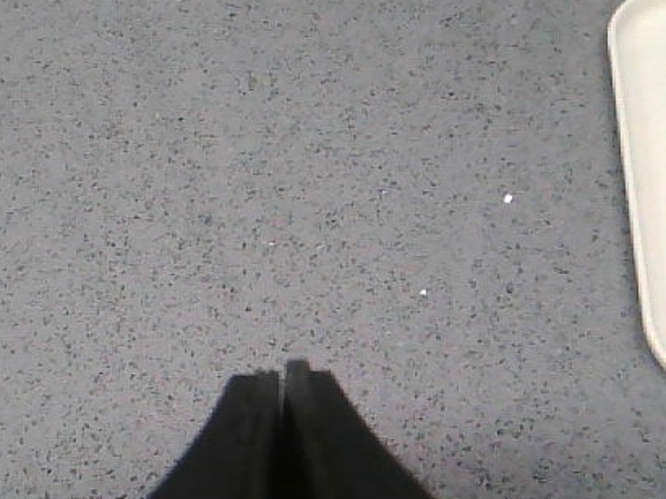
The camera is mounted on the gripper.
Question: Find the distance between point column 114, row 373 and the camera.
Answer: Around 353 mm.

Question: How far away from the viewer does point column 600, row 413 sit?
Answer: Around 323 mm.

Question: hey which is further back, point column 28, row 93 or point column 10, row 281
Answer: Point column 28, row 93.

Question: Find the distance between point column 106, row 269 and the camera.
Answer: Around 381 mm.

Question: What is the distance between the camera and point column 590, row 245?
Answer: Around 361 mm.

